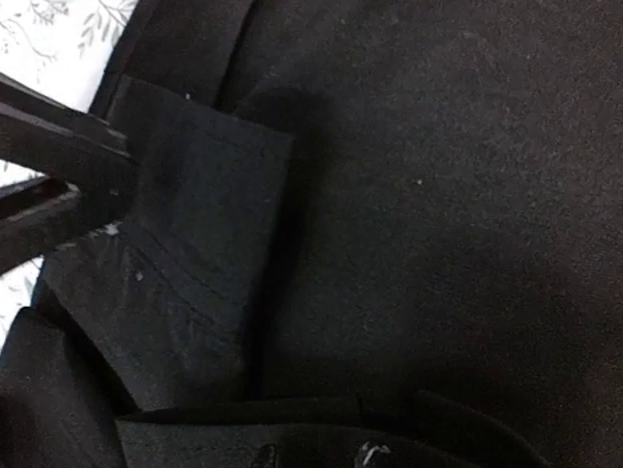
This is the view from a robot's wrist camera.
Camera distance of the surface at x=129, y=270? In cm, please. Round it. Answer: Approx. 13 centimetres
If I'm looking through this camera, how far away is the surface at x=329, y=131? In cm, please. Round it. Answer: Approx. 11 centimetres
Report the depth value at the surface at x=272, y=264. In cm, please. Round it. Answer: Approx. 12 centimetres
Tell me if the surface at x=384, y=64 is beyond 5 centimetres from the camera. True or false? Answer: True
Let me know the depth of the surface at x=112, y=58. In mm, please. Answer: Approx. 165 millimetres
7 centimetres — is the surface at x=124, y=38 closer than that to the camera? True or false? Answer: False
